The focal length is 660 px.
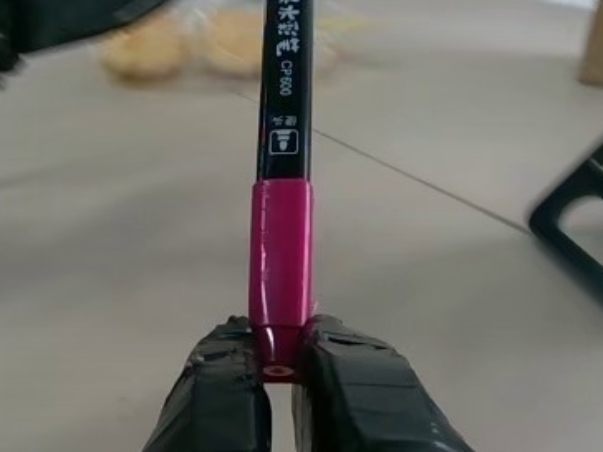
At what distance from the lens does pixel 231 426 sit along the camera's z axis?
6.5 centimetres

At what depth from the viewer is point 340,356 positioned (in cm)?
7.8

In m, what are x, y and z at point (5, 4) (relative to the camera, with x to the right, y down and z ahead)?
(-0.093, -0.070, 0.200)

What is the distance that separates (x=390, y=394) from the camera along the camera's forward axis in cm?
7.0

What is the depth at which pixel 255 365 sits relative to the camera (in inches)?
3.31

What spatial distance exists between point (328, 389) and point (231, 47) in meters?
0.41

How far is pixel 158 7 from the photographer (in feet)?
0.66

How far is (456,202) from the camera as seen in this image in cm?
32.1

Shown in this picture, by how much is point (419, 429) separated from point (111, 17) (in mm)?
173

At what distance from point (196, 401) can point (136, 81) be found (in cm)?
42.9

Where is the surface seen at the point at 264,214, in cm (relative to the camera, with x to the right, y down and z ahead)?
(-0.6, -0.2, 10.5)

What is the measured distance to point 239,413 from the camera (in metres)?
0.07

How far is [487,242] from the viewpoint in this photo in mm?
292

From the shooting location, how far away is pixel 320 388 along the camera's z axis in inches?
2.91

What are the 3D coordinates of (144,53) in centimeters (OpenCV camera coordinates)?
(-10.8, -11.8, 45.1)
